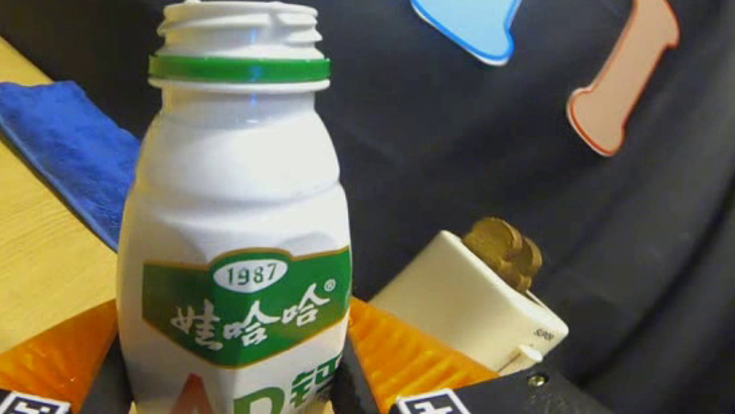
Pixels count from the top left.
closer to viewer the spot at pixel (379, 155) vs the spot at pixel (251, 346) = spot at pixel (251, 346)
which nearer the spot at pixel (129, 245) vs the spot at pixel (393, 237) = spot at pixel (129, 245)
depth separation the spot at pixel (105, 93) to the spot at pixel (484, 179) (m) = 0.13
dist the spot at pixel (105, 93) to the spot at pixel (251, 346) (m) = 0.49
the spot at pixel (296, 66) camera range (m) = 0.08
